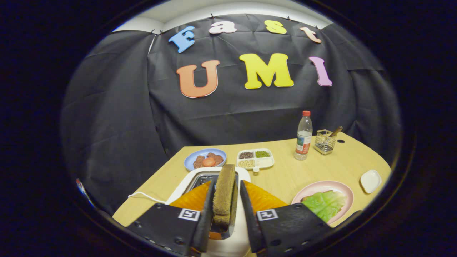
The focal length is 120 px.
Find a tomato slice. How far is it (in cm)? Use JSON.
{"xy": [208, 161], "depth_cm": 48.7}
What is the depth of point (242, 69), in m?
0.686
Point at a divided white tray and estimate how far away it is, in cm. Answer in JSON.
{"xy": [266, 162], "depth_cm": 44.0}
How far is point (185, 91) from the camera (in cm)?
73.4
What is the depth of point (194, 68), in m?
0.688
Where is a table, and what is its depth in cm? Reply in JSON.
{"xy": [292, 171], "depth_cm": 36.7}
